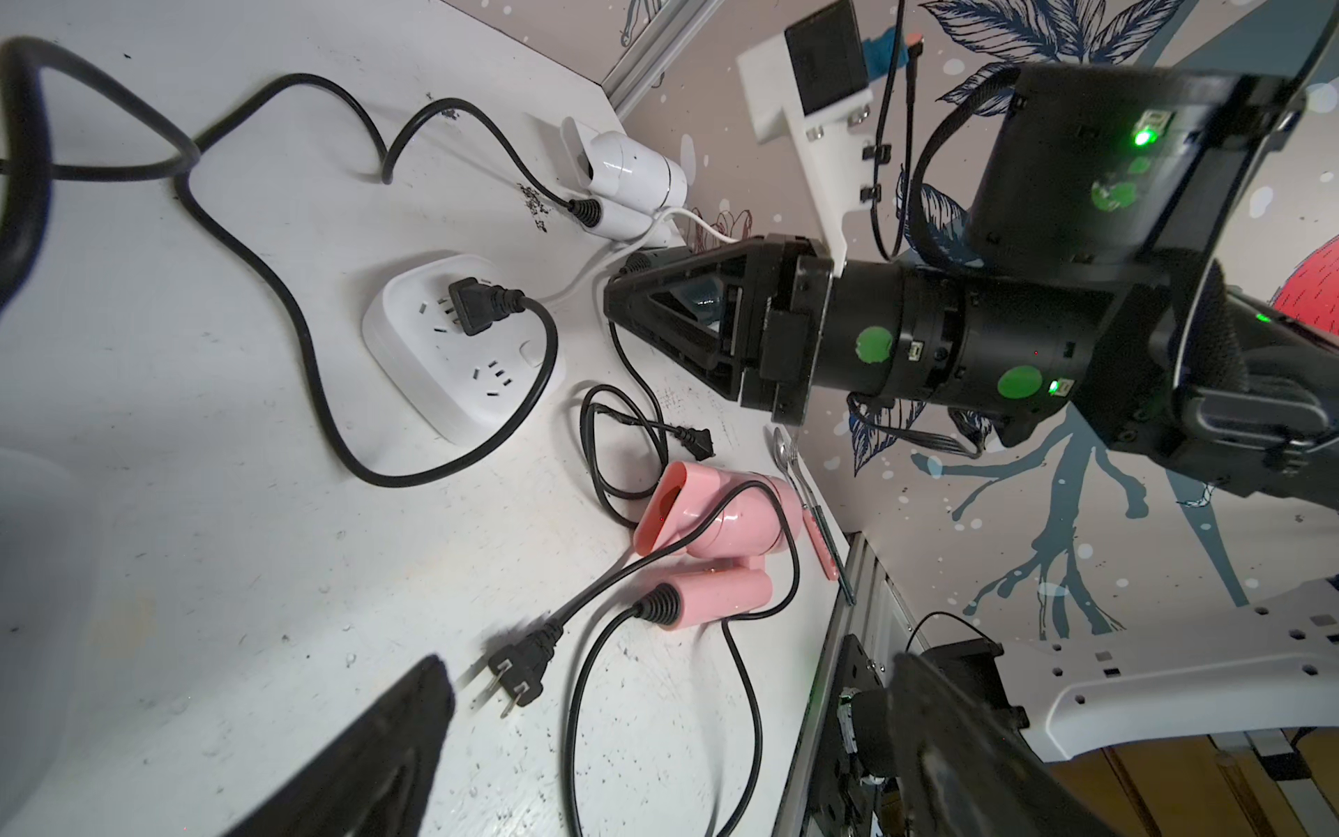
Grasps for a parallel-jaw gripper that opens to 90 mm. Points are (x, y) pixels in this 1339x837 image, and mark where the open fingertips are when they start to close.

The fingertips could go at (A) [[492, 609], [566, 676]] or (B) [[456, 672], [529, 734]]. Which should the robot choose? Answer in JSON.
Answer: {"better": "A", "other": "slips"}

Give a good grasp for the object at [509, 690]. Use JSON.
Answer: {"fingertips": [[507, 617], [559, 672]]}

